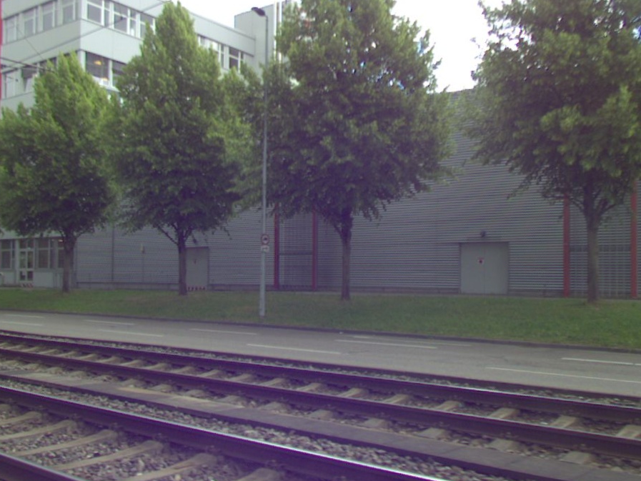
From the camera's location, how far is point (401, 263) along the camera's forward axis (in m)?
33.9

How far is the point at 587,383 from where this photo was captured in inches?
416

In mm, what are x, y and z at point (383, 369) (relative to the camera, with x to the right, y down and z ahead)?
(1041, 2070, 11843)

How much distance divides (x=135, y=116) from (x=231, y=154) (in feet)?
18.9

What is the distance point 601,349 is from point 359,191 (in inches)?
408

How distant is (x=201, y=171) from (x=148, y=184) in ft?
7.73

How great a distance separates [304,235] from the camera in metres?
37.2

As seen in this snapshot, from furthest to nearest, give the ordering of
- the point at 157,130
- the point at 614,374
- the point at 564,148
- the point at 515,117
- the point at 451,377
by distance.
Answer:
the point at 157,130
the point at 515,117
the point at 564,148
the point at 614,374
the point at 451,377

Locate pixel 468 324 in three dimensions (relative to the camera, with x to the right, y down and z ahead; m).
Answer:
(4.36, 2.43, 21.27)

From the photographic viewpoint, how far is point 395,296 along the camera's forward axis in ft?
105

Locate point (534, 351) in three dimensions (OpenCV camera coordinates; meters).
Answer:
(4.96, 2.53, 16.76)

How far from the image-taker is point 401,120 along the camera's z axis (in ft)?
80.5

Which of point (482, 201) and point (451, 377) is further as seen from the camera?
point (482, 201)

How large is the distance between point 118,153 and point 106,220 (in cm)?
1010

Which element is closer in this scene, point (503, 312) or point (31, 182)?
point (503, 312)

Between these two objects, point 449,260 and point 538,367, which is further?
point 449,260

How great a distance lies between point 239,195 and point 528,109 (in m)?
13.7

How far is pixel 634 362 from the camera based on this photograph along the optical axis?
1473 cm

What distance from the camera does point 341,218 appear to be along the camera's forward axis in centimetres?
2749

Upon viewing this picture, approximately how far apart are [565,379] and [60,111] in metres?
33.4

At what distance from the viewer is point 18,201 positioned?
122ft

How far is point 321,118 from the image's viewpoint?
83.6 ft

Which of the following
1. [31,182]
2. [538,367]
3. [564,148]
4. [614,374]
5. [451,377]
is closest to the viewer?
[451,377]
